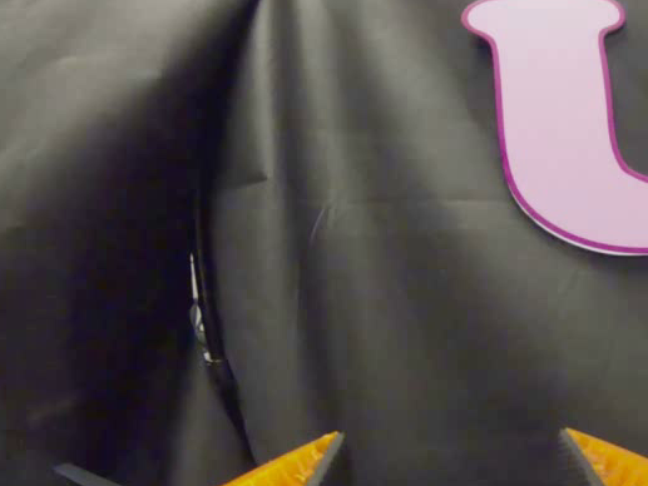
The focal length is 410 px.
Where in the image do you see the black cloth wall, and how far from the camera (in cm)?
[397,283], 34.8 cm

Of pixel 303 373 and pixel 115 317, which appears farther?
pixel 303 373

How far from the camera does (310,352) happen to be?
363mm

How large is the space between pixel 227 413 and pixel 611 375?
14.49 inches

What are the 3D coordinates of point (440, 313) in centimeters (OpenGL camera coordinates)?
(9.8, -7.0, -33.6)

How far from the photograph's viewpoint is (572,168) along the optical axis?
288mm

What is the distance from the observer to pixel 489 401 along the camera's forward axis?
31.8 centimetres

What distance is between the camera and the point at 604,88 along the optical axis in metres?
0.27

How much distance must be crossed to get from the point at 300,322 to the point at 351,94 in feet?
0.79

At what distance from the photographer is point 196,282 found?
0.38 m

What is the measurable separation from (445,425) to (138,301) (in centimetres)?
29.6

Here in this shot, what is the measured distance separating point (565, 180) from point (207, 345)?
0.37 m

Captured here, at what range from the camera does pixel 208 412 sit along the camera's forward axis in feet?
1.19

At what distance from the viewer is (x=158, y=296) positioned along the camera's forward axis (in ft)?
1.08

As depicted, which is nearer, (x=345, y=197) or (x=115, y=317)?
(x=115, y=317)

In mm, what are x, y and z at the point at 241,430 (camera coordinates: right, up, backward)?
(-100, -213, -381)

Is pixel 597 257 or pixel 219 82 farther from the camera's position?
pixel 219 82

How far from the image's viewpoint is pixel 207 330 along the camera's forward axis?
1.249ft
